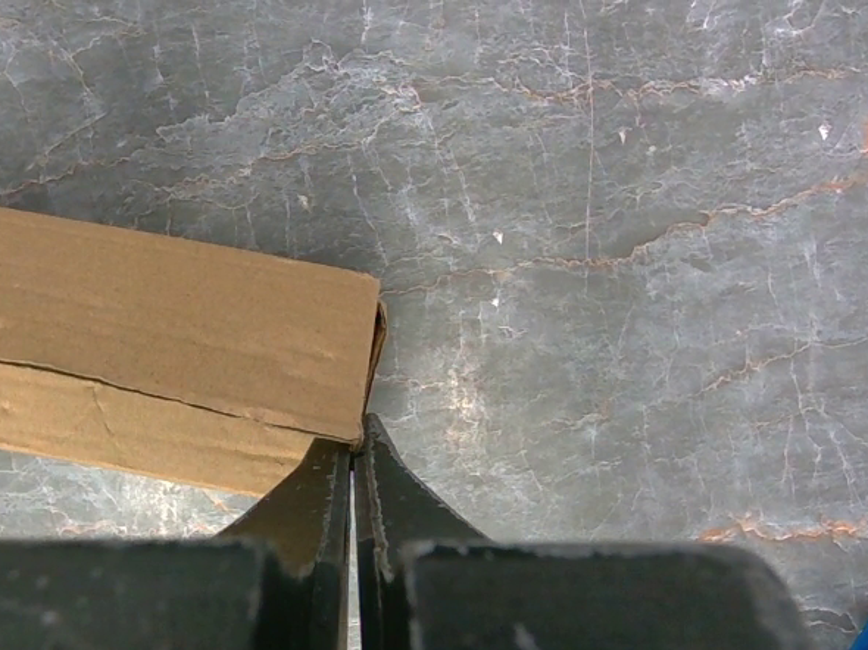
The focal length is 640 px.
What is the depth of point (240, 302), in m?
0.144
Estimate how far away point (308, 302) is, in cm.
14.4
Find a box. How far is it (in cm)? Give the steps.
Location: (162, 356)
Edges: (27, 452), (67, 219)
Size in pixels = sqrt((67 - 27)**2 + (452 - 219)**2) = 236 px
Physical size ~ 5.5 cm
Distance = focal length * physical size / size in pixels = 640 * 5.5 / 236 = 14.9 cm
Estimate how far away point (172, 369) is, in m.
0.136
